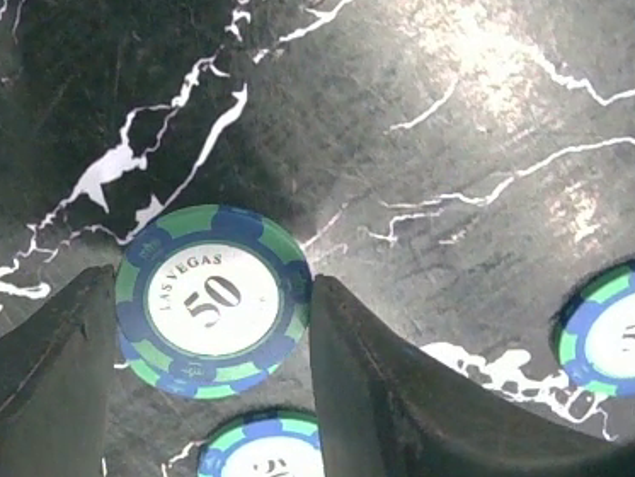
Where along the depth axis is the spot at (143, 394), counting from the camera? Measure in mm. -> 178 mm, roughly.
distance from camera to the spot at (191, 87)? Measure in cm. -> 13.8 cm from the camera.
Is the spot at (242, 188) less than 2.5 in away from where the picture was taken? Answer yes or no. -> no
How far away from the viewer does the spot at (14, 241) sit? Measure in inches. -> Close to 5.9 in.
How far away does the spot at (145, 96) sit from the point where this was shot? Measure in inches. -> Depth: 5.4 in.
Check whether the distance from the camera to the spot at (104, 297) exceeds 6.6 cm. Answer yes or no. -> yes
